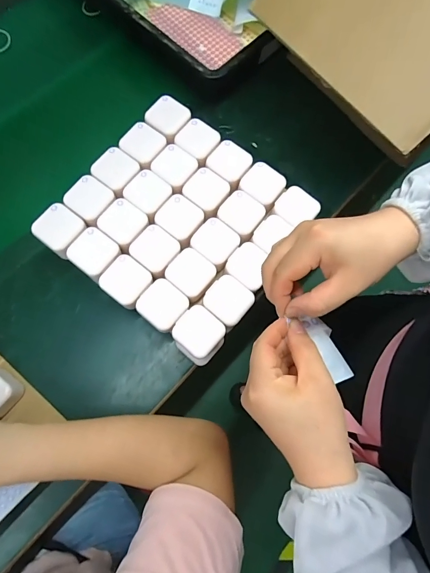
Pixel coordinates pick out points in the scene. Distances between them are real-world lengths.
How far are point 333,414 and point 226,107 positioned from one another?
55.2 centimetres

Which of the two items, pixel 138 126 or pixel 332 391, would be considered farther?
pixel 138 126

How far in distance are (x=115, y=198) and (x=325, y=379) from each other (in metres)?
0.35

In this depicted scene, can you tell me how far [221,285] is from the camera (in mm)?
431

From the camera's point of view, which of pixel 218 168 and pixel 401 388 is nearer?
pixel 401 388

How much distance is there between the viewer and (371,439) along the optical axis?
335 mm

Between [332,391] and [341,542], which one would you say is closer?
[341,542]

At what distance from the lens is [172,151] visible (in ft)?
1.55

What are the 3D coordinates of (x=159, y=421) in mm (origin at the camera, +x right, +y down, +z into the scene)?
(-61, 148, 359)

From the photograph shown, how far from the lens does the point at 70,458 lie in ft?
1.03

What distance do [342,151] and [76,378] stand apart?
1.901 feet

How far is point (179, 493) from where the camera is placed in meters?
0.31

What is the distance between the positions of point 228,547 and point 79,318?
34.2cm

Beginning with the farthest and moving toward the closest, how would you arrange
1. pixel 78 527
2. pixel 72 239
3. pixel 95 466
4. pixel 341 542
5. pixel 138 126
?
pixel 78 527, pixel 138 126, pixel 72 239, pixel 95 466, pixel 341 542

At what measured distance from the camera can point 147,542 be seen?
0.28 metres

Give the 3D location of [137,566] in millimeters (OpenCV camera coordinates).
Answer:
(-64, 230, 266)

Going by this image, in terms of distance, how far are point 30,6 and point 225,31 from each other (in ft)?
1.41

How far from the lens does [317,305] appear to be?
26.5 centimetres

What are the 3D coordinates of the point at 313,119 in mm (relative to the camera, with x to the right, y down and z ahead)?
(174, -297, 604)

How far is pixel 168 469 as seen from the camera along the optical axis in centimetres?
32.4

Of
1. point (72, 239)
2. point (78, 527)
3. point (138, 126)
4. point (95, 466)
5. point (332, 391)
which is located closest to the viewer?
point (332, 391)

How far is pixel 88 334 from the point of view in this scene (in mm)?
482

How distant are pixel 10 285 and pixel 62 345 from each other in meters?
0.12
